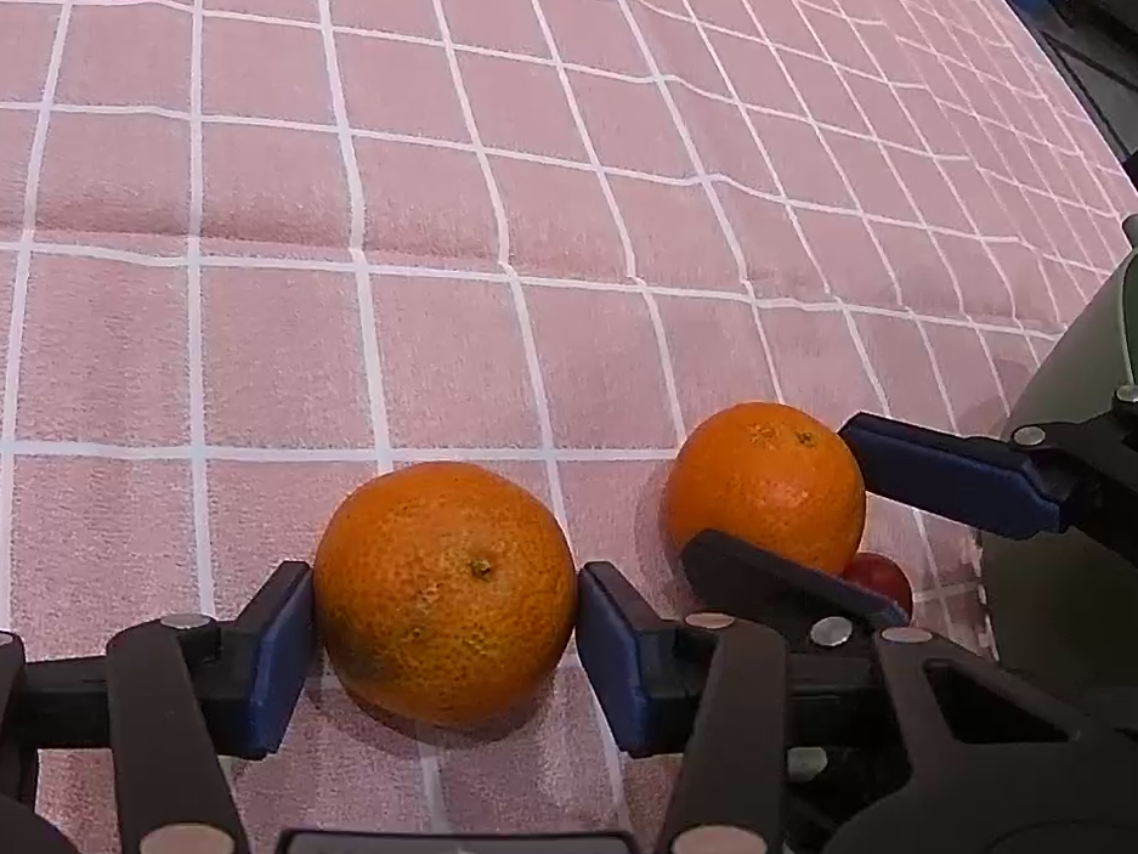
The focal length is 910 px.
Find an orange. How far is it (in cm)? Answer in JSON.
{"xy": [447, 592], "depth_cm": 13.4}
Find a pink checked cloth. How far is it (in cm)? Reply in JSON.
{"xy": [89, 106], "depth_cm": 21.0}
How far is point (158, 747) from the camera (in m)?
0.076
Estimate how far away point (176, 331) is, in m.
0.189
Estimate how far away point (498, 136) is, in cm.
25.5
